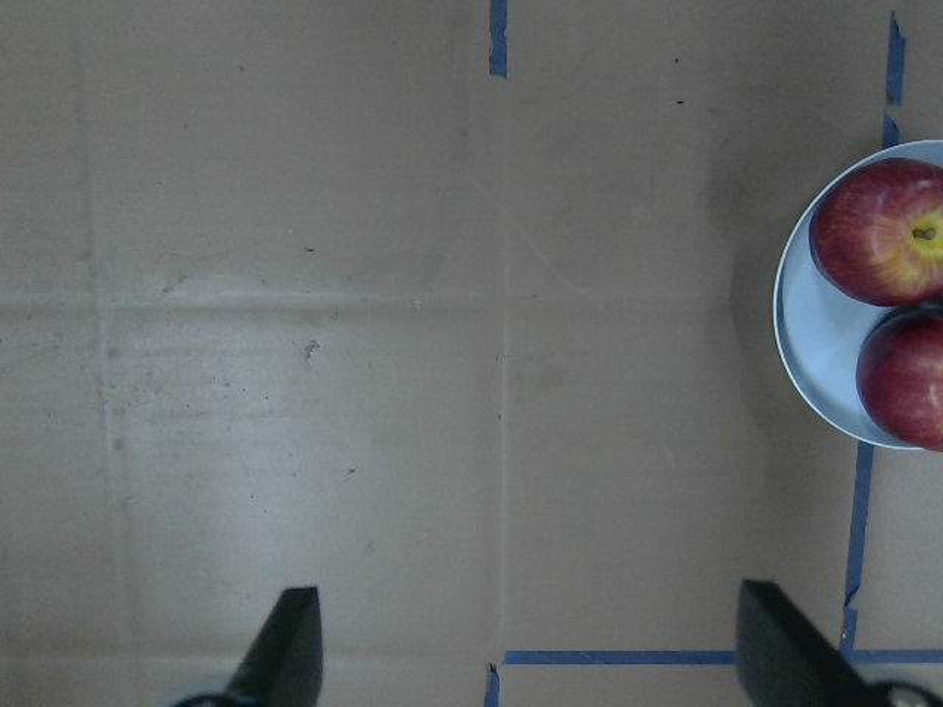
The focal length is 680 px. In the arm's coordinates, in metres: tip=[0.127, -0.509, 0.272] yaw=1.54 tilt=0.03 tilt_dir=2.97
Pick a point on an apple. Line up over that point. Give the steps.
Apple: pixel (875, 229)
Where the gripper would land: (495, 414)
Error right in the picture ~ 0.192 m
Error up in the picture ~ 0.104 m
Picture right, in the arm's axes = (cos(yaw), sin(yaw)) = (cos(1.54), sin(1.54)) = (0.031, 1.000)
Picture up, in the arm's axes = (-sin(yaw), cos(yaw)) = (-1.000, 0.031)
Move = error right * picture right + error up * picture up = 0.192 * (0.031, 1.000) + 0.104 * (-1.000, 0.031) = (-0.098, 0.195) m
New position = tip + move = (0.127, -0.509) + (-0.098, 0.195) = (0.029, -0.314) m
Distance to move = sqrt((-0.098)**2 + 0.195**2) = 0.218 m
Lined up to begin with (within 0.02 m)? 0.218 >= 0.02, so no
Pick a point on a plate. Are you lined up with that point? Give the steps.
Plate: pixel (822, 324)
Where the gripper would land: (495, 414)
Error right in the picture ~ 0.199 m
Error up in the picture ~ 0.053 m
Picture right, in the arm's axes = (cos(yaw), sin(yaw)) = (cos(1.54), sin(1.54)) = (0.031, 1.000)
Picture up, in the arm's axes = (-sin(yaw), cos(yaw)) = (-1.000, 0.031)
Move = error right * picture right + error up * picture up = 0.199 * (0.031, 1.000) + 0.053 * (-1.000, 0.031) = (-0.047, 0.201) m
New position = tip + move = (0.127, -0.509) + (-0.047, 0.201) = (0.080, -0.308) m
Distance to move = sqrt((-0.047)**2 + 0.201**2) = 0.206 m
Lined up (within 0.02 m)? 0.206 >= 0.02, so no
